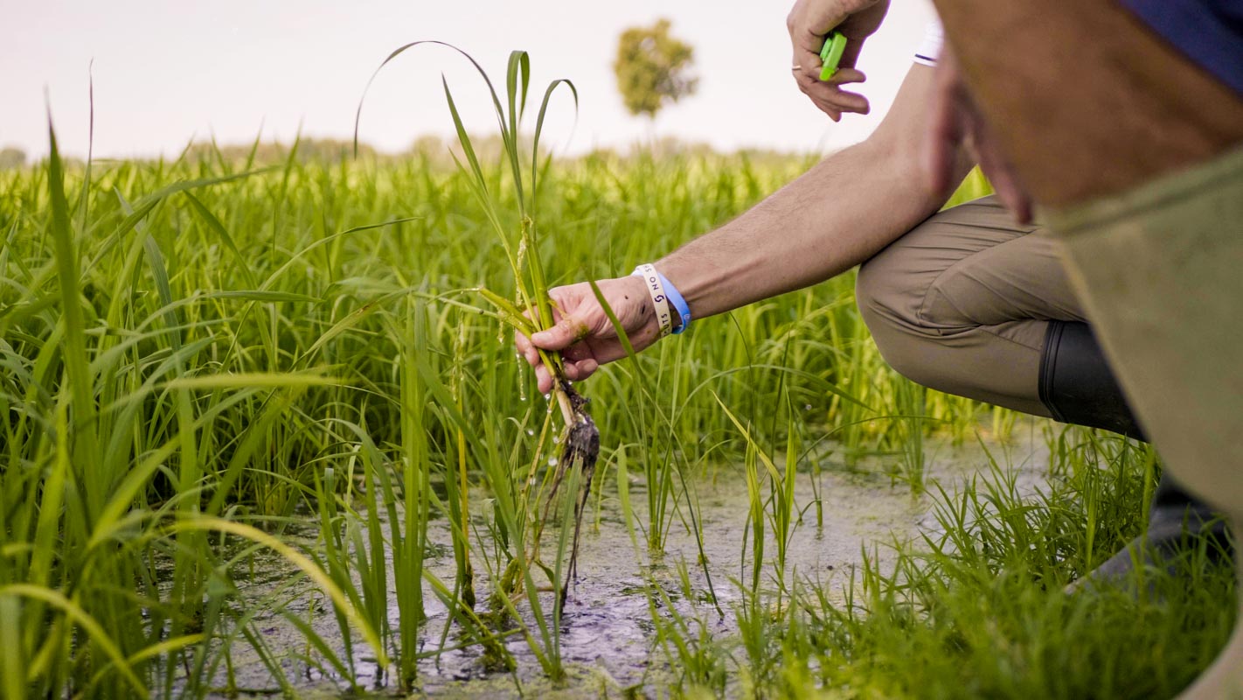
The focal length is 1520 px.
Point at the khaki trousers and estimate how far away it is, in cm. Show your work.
Pixel: (969, 304)
Edges: (860, 271), (1084, 318)
Apparent size = √((1084 − 860)² + (318 − 271)²) = 229 px
Physical size ≈ 20.0 cm
Depth = focal length × physical size / apparent size = 1520 × 20.0 / 229 = 132.8 cm
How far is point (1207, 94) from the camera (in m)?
0.83
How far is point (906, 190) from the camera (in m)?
1.34
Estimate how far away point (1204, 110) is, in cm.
83.2
